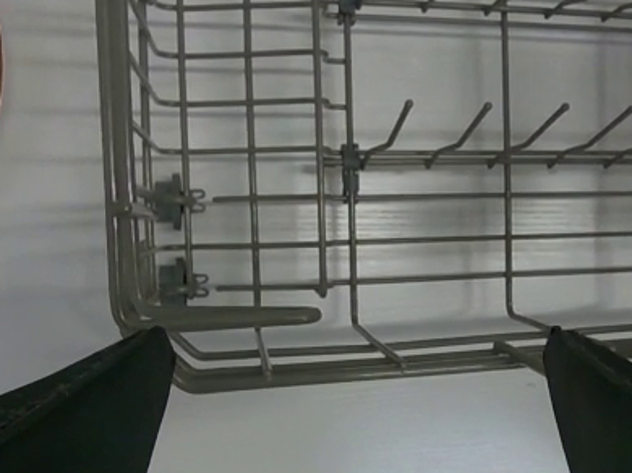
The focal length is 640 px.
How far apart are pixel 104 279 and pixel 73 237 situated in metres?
0.03

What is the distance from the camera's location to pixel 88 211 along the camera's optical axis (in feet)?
1.38

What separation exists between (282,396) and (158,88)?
21.7cm

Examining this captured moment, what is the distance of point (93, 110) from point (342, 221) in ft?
0.56

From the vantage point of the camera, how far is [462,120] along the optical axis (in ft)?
1.43

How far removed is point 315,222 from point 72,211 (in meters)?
0.15

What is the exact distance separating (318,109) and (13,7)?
0.20 meters

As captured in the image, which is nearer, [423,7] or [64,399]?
[64,399]

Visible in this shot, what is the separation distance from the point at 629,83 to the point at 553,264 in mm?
145

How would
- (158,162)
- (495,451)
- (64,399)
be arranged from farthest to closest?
(495,451) → (158,162) → (64,399)

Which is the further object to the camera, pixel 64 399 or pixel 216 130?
pixel 216 130

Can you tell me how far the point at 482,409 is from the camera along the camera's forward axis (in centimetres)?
45.0

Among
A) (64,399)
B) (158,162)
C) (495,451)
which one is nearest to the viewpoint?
(64,399)

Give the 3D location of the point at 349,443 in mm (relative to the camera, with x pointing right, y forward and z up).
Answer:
(24, 440, -145)

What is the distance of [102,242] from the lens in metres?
0.42

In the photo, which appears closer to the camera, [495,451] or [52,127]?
[52,127]

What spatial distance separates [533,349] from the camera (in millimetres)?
309

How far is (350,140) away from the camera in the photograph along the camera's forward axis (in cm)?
41.8

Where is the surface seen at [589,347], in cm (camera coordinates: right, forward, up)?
(5.3, 11.8, -2.2)

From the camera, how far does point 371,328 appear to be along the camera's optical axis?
43.9cm

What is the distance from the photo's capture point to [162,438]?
42.7cm

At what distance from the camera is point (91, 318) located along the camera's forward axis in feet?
1.38

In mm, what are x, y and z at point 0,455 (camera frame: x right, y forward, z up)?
(-41, 87, -29)
